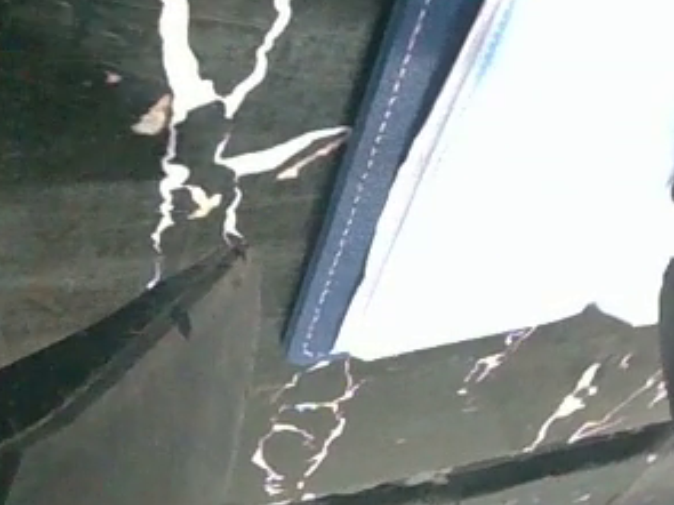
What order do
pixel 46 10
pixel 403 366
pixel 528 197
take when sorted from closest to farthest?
1. pixel 46 10
2. pixel 528 197
3. pixel 403 366

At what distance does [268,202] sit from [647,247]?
0.096m

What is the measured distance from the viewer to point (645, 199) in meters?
0.205

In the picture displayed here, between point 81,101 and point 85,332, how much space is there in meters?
0.046

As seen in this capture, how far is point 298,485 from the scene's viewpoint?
10.63 inches

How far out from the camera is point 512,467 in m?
0.324

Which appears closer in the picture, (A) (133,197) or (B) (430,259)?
(A) (133,197)

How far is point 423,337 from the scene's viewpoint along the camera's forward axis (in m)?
0.219

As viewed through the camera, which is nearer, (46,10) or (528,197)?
(46,10)

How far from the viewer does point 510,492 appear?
33.9 cm

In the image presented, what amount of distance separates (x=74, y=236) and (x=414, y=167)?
57mm

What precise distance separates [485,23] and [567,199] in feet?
0.183

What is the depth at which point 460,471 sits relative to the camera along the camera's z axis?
1.025ft

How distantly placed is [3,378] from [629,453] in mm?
299

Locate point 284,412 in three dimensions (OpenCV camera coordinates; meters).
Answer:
(-0.011, 0.036, 0.236)

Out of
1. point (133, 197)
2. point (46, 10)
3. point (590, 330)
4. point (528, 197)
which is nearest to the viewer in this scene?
point (46, 10)

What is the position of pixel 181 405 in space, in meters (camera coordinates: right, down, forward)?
(-0.017, 0.017, 0.118)

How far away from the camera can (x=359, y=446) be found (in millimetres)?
265

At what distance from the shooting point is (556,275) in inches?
8.54

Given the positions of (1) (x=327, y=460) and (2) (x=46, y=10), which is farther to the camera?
(1) (x=327, y=460)

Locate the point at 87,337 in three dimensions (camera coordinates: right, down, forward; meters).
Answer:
(-0.026, 0.009, 0.111)

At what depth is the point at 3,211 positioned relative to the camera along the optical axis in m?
0.157

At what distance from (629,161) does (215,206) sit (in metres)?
0.082
